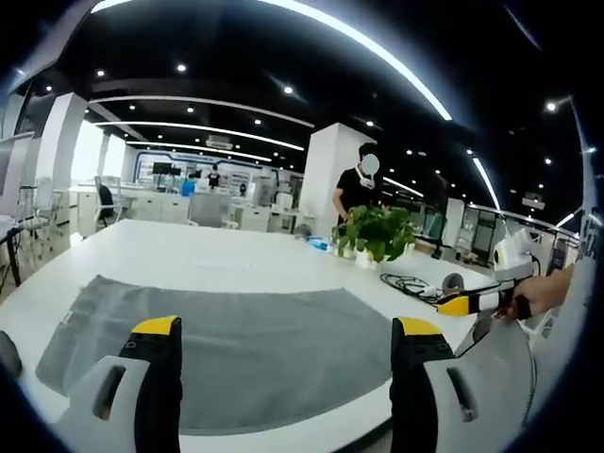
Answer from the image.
the white table at 217,260 vs the grey towel at 226,349, which is further away
1) the grey towel
2) the white table
Answer: 2) the white table
Distance of the spot at pixel 230,124 from the lens?
1) 918 cm
2) 460 cm
Answer: 2) 460 cm
Less than 20 cm from the camera: is that where the spot at pixel 139,269 is?
1) Yes
2) No
Answer: 2) No
Quick one: depth of the spot at pixel 444,140?
1) 286 cm
2) 63 cm
3) 134 cm
4) 29 cm
Answer: 1) 286 cm
Using depth, how far is the grey towel at 226,349 from the white table at 217,260?
1) 64 cm
2) 44 cm
3) 30 cm
4) 20 cm
Answer: 2) 44 cm
Distance, the spot at pixel 230,124 to the spot at pixel 258,124?
1) 77 cm
2) 40 cm
3) 21 cm
4) 149 cm
Answer: 1) 77 cm
What's the z-distance of the spot at pixel 318,260 from the camera?
1) 138 cm
2) 87 cm
Answer: 2) 87 cm
Give the depth of the spot at pixel 375,154 relative to the camera.
1) 55 cm
2) 98 cm
3) 177 cm
Answer: 3) 177 cm
